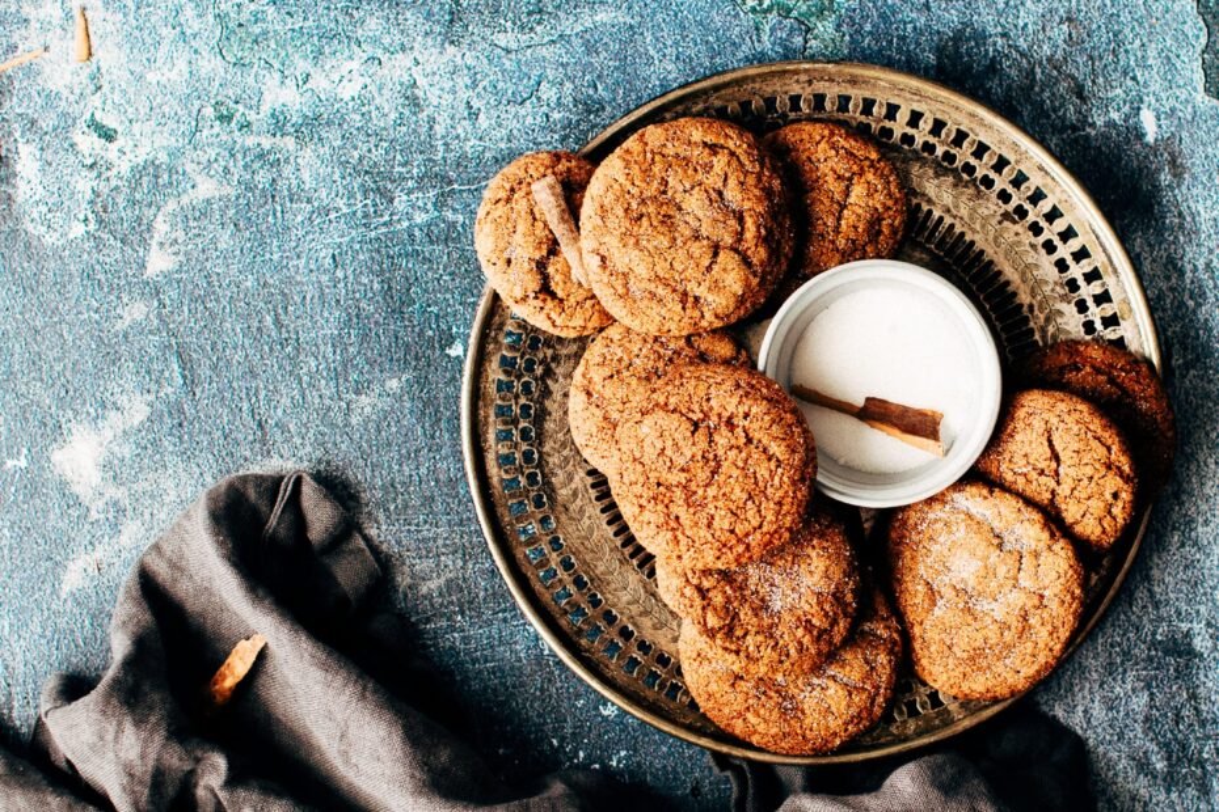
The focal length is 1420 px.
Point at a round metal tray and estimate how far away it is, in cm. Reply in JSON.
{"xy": [949, 235], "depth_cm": 55.4}
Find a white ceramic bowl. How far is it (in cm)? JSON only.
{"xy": [975, 367], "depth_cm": 51.6}
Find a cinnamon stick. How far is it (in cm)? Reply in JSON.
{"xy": [885, 418], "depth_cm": 52.1}
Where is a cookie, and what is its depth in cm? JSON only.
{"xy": [983, 590], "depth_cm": 51.9}
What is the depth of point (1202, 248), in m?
0.588
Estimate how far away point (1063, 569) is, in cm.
50.8
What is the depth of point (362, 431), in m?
0.612
